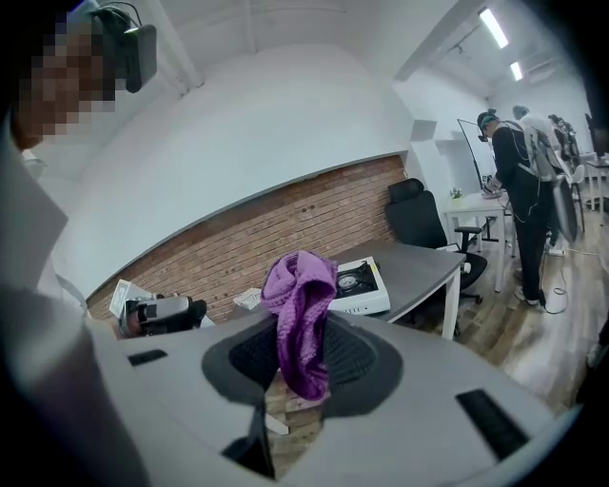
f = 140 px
Where in the image do you see the red brick wall, and how far from the camera (in cm)? [286, 227], 113.5cm
How far does the camera sit from the table at [422, 261]? 55.7cm.
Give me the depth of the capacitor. Not in this picture.
Locate the cloth and estimate the distance from the camera (cm). [301, 313], 8.8cm
